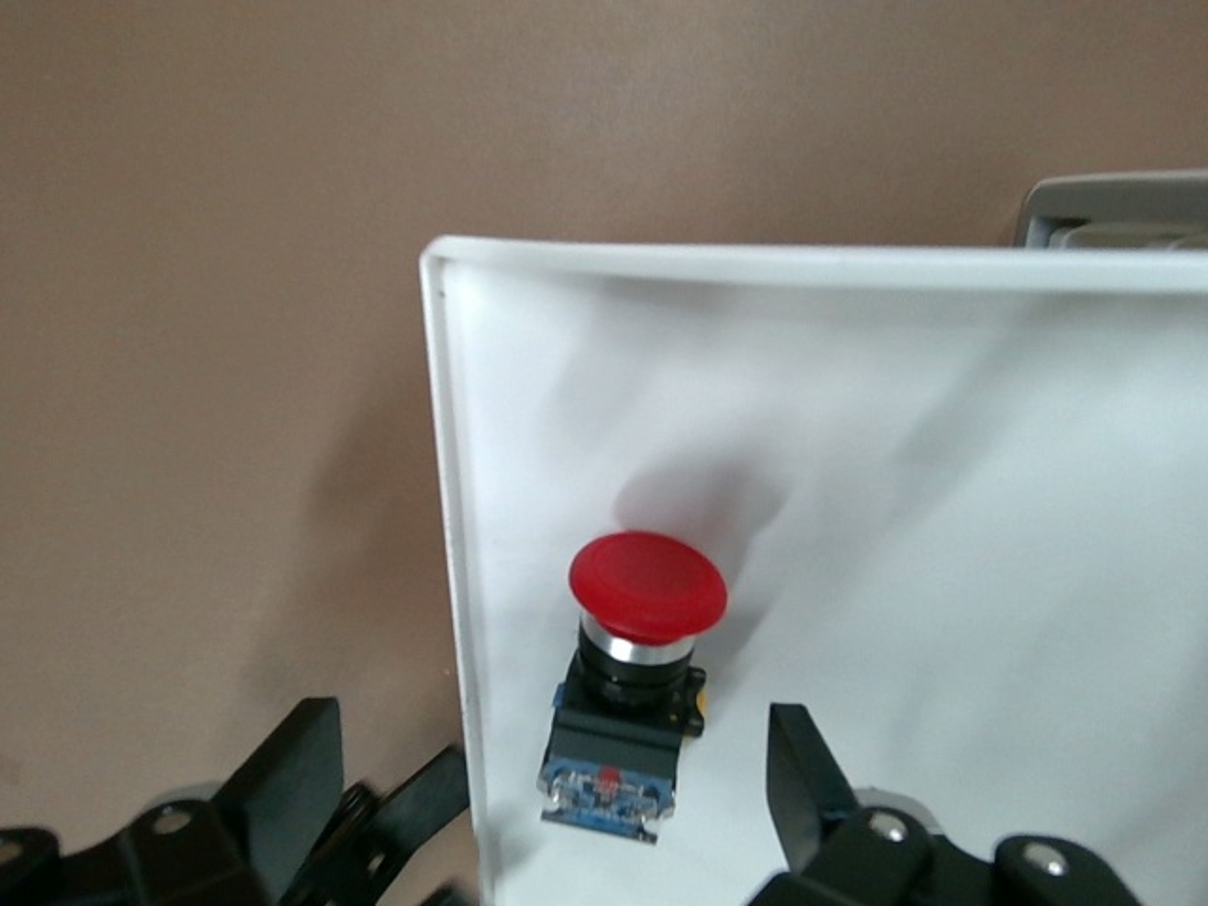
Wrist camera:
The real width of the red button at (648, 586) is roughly 3.2 centimetres.
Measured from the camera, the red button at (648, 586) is 17.1 centimetres away.
